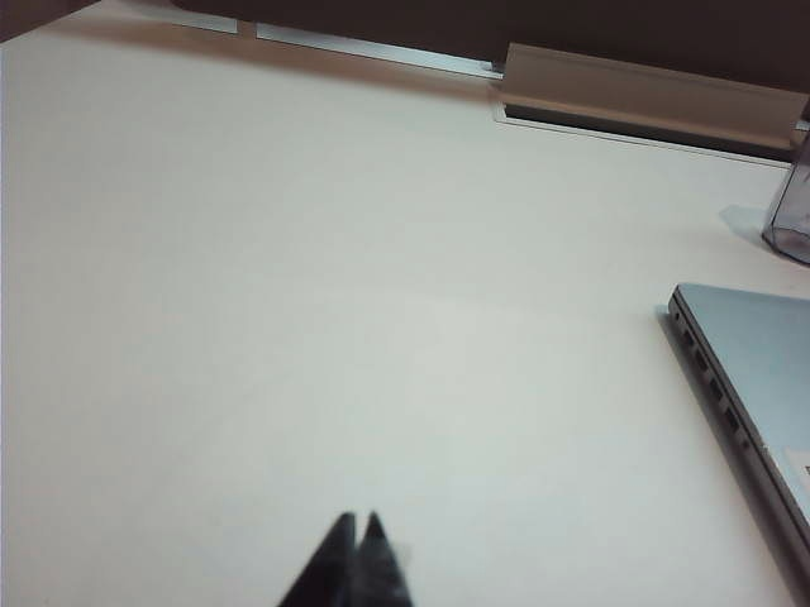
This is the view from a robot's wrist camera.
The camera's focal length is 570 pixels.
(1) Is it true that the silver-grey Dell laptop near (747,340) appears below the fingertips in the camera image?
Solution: no
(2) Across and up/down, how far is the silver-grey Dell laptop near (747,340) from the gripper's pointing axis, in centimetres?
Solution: right by 19.2 centimetres / down by 9.5 centimetres
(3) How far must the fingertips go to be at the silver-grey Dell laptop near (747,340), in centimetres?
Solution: around 30.0 centimetres
